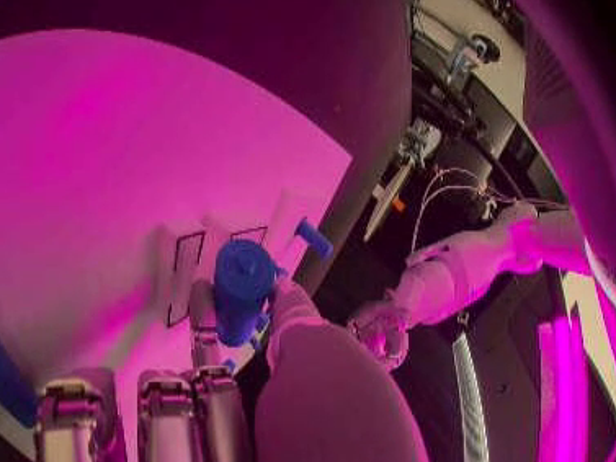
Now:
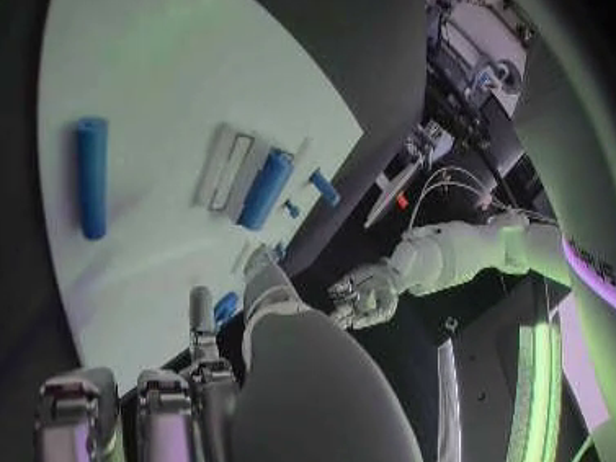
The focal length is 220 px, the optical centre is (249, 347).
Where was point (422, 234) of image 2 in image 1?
[428, 256]
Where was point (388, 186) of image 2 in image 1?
[383, 194]
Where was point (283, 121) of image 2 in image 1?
[247, 186]
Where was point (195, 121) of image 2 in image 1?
[116, 243]
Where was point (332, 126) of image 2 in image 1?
[314, 166]
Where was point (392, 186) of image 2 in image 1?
[388, 193]
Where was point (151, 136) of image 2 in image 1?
[63, 288]
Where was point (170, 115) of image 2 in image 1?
[79, 253]
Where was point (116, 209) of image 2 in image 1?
[56, 369]
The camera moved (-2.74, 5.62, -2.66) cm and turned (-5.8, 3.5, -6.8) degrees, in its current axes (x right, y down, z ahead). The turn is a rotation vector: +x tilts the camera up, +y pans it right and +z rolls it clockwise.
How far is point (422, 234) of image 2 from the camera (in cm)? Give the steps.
Match in image 1: (428, 256)
Lens distortion: too large to triangulate
Depth by eye ≈ 35.3 cm
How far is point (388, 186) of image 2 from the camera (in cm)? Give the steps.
Match in image 1: (383, 194)
Lens distortion: too large to triangulate
Depth by eye ≈ 127.3 cm
